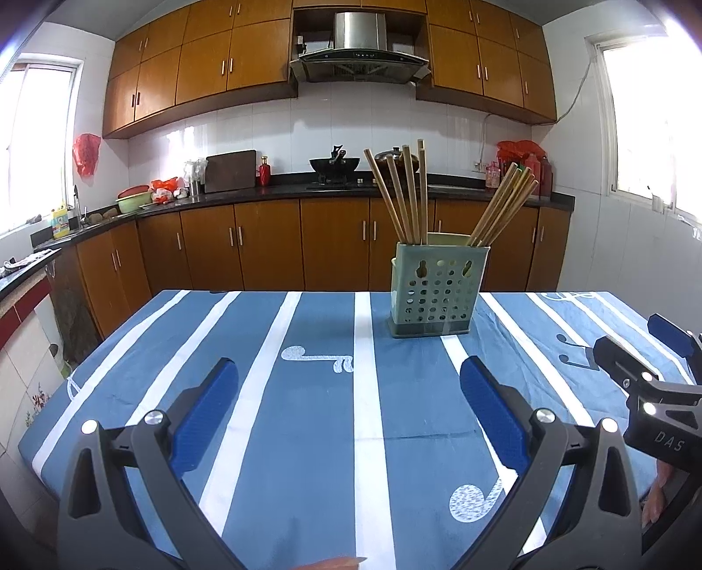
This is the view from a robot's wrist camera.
Input: camera to the point at (510, 471) distance pls
(Unit: inches) Round it.
Output: 7
Input: In this picture, how far from the camera is the point at (400, 257), in inches? Round it.
Output: 14
Input: Which is nearest the camera out of the point at (523, 282) and the point at (248, 397)?
Output: point at (248, 397)
